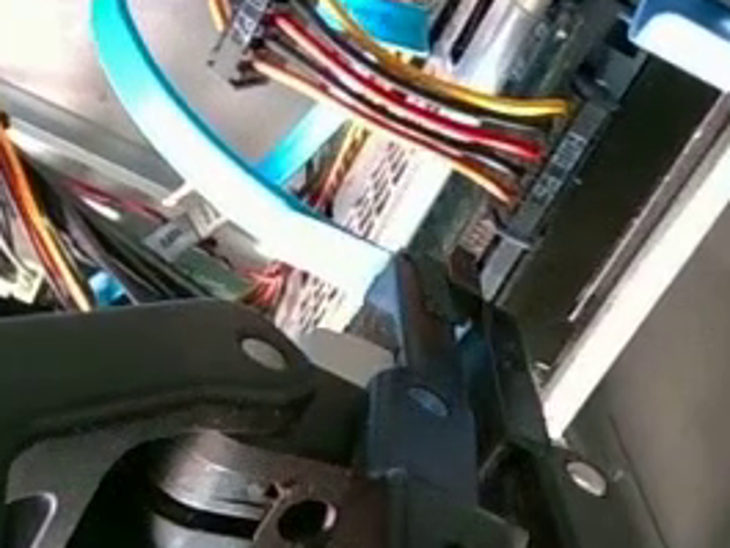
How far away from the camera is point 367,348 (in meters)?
0.13

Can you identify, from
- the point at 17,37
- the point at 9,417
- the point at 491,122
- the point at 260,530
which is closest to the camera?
the point at 9,417

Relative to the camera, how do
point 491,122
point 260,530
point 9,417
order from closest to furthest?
point 9,417
point 260,530
point 491,122

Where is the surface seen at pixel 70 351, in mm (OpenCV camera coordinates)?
(-26, 7, 97)

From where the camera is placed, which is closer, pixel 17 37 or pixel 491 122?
pixel 491 122

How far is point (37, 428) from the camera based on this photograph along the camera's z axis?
0.09 metres

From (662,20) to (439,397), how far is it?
6.4cm

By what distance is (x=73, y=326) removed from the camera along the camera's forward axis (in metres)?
0.10

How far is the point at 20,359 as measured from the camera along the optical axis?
0.09m

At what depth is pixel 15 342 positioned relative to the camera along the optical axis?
0.09m

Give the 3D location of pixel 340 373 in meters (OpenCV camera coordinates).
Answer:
(-0.003, 0.012, 0.125)

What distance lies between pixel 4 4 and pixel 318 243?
0.621 ft

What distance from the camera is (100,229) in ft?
0.87

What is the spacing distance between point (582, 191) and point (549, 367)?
1.23 inches

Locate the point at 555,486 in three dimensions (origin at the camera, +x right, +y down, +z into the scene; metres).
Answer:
(0.021, 0.024, 0.119)

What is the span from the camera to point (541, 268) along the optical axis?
0.18 m

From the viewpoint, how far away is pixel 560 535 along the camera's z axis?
0.360ft

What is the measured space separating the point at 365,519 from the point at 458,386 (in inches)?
1.35

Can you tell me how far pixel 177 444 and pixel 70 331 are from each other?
0.60 inches

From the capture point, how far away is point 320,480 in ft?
0.36

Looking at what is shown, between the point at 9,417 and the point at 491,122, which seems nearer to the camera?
the point at 9,417

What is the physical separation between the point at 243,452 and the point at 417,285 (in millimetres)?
51
